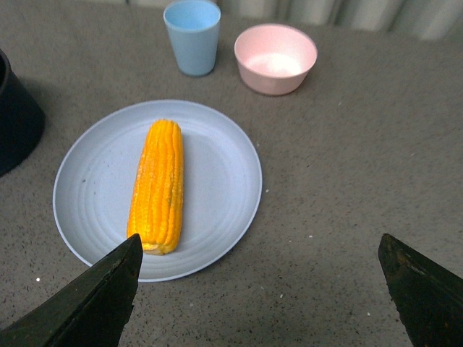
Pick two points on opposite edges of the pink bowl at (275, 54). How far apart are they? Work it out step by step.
Real size ≈ 11.6 cm
Edges: (237, 59), (315, 59)
Apparent size = 315 - 237 = 78 px
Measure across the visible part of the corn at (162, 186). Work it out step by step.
Real size ≈ 4.9 cm
Edges: (135, 182), (182, 190)
Apparent size = √((182 - 135)² + (190 - 182)²) = 48 px
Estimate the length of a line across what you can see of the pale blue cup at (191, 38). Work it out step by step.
Real size ≈ 6.6 cm
Edges: (169, 38), (218, 38)
Apparent size = 218 - 169 = 49 px
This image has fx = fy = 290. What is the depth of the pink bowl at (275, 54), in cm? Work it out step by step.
Depth = focal length × real size / apparent size = 290 × 11.6 / 78 = 43.1 cm
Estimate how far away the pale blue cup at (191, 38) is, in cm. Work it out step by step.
Depth = focal length × real size / apparent size = 290 × 6.6 / 49 = 39.1 cm
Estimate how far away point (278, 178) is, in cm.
35.3
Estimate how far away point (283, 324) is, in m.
0.272
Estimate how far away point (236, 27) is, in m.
0.513
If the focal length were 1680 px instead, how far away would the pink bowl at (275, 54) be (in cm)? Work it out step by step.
Depth = focal length × real size / apparent size = 1680 × 11.6 / 78 = 249.8 cm
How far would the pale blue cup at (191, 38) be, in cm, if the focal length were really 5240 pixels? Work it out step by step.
Depth = focal length × real size / apparent size = 5240 × 6.6 / 49 = 705.8 cm
